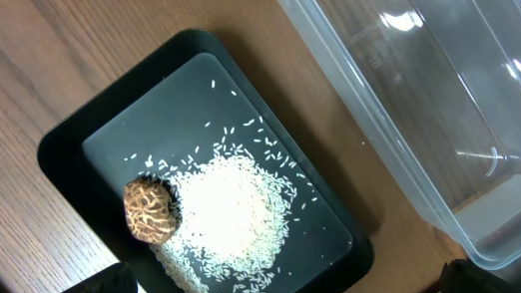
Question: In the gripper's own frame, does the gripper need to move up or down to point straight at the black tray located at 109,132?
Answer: Down.

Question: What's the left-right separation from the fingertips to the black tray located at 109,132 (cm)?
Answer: 17.5 cm to the left.

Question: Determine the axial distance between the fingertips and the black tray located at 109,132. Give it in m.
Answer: 0.223 m.

